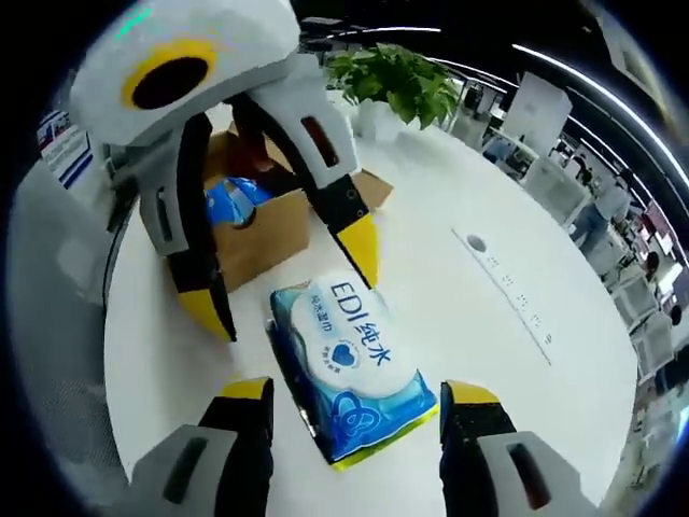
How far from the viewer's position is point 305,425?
16.5cm

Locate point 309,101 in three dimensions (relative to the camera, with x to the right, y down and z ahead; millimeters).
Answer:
(-20, -76, 75)

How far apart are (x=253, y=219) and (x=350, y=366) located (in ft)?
0.49

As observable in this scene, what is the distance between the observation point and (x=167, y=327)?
18.4 cm

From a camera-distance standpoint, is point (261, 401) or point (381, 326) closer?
point (261, 401)

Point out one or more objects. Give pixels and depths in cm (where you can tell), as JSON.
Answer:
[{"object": "brown shoe box", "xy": [264, 221], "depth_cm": 19.9}, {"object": "plant", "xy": [393, 81]}]

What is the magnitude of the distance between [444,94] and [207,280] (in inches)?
24.92

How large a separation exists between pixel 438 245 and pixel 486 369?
19.9cm

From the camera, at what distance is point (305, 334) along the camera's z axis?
0.496ft

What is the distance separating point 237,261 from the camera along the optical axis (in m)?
0.21

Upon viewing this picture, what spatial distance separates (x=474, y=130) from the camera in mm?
4007

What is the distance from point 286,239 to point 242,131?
0.15m

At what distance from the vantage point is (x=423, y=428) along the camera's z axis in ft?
0.58

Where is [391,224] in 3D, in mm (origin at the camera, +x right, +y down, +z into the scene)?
(54, -82, 344)

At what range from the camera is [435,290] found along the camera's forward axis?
0.925 ft

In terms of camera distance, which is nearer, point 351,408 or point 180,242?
point 180,242

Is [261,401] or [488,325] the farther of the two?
[488,325]

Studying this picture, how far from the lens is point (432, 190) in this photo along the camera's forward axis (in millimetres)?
449
